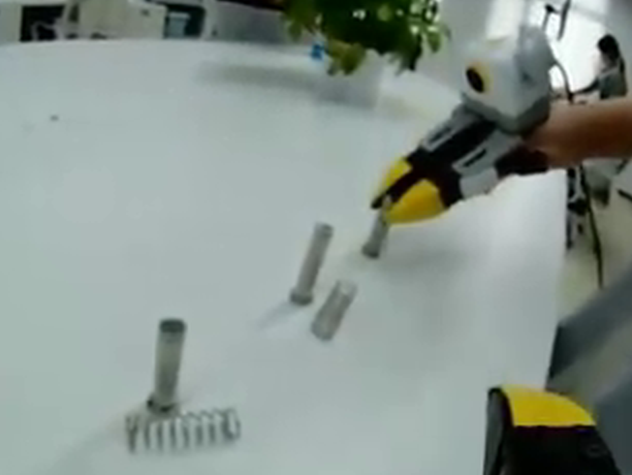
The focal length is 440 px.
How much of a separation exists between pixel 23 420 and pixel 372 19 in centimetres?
88.6

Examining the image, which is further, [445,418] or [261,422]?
[445,418]

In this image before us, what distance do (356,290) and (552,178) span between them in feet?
2.316

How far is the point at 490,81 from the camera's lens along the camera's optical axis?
1.019 feet

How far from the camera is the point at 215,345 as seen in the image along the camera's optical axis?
9.66 inches

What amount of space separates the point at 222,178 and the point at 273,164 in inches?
3.43

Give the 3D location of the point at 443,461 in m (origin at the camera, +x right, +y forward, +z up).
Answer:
(0.073, 0.211, -0.123)

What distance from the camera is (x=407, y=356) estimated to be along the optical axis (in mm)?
281

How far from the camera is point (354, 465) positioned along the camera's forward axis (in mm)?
199

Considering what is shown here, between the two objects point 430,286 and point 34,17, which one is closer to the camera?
point 430,286

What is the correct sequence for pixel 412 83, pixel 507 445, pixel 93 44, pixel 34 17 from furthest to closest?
pixel 34 17, pixel 412 83, pixel 93 44, pixel 507 445

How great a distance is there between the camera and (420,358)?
28.2cm

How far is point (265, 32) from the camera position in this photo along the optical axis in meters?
1.469

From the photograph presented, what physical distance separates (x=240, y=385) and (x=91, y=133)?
1.242 ft

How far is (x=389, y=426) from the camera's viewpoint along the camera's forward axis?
0.744ft

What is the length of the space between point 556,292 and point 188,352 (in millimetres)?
362

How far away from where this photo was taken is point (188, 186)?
405mm

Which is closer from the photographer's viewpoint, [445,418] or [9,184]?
[445,418]

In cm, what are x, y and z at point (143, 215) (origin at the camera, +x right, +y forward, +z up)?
(-14.1, 34.0, 1.6)

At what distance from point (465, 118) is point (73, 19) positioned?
9.126 ft

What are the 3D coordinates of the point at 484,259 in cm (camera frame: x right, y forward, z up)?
(17.3, 42.8, -2.5)

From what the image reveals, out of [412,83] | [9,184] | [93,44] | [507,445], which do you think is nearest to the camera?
[507,445]

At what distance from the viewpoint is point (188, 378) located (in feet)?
0.720
